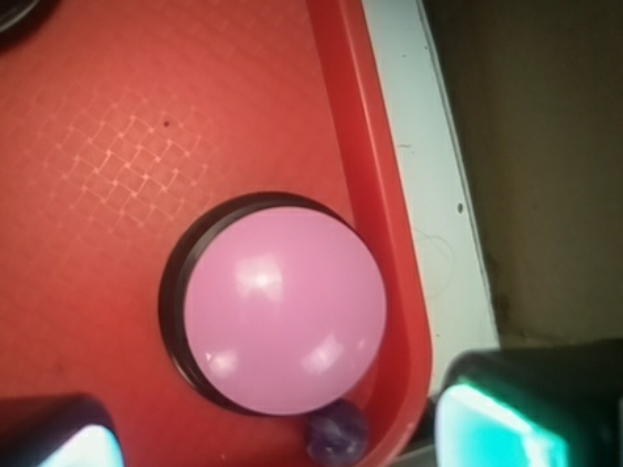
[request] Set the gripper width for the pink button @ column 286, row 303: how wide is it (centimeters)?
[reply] around 7.0 centimeters
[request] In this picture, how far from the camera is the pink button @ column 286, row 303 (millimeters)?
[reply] around 144 millimeters
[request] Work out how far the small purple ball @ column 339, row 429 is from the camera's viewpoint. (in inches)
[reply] around 6.4 inches
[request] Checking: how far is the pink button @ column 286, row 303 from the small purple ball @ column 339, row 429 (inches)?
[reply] around 2.2 inches
